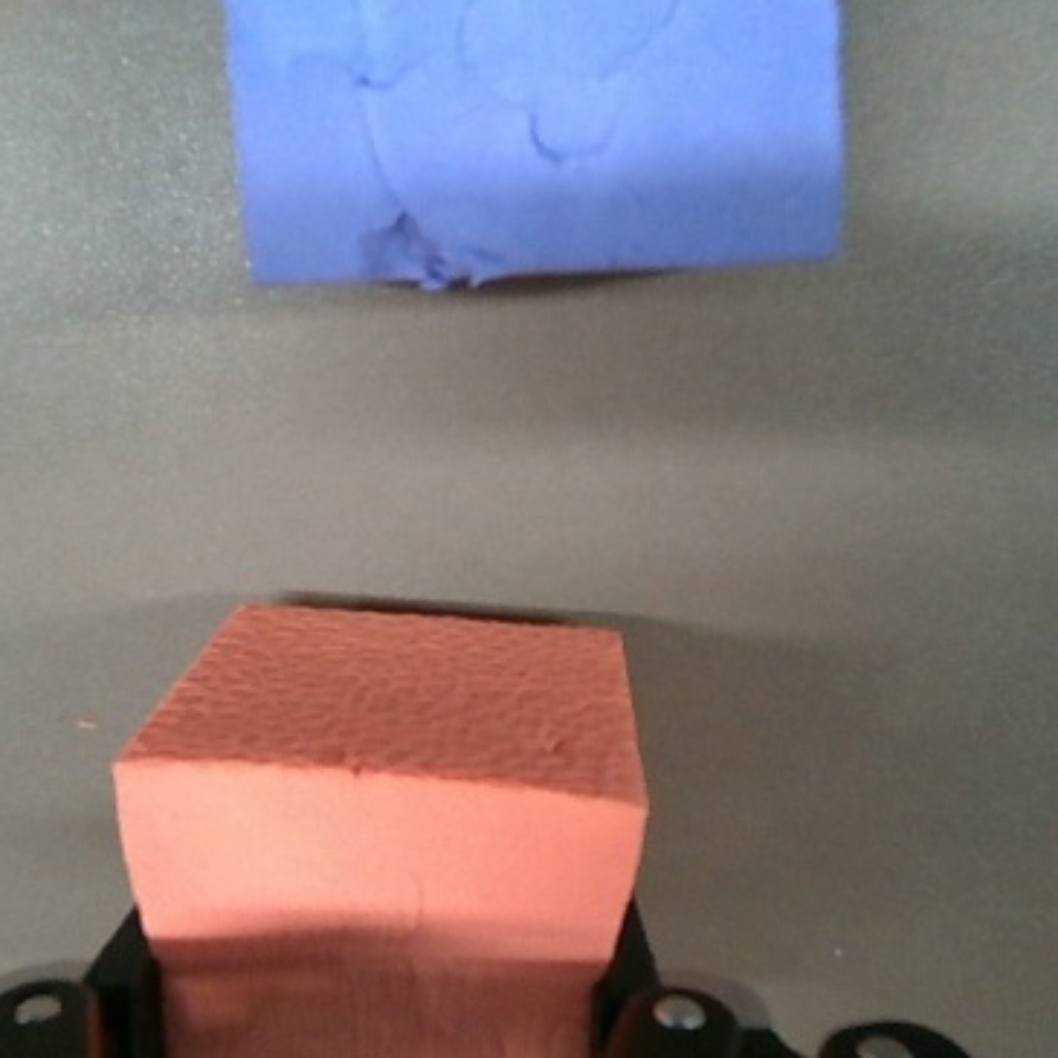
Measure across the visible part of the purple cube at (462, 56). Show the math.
True size ≈ 6.0 cm
Edge pixels: (227, 56), (842, 56)
Size in pixels = 842 − 227 = 615 px
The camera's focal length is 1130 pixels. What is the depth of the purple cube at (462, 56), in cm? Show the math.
Distance from the camera = focal length × true size / size in pixels = 1130 × 6.0 / 615 = 11.0 cm
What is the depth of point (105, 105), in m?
0.171
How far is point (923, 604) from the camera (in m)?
0.181
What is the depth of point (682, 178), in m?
0.112
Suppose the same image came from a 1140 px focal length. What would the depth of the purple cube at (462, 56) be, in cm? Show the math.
Distance from the camera = focal length × true size / size in pixels = 1140 × 6.0 / 615 = 11.1 cm
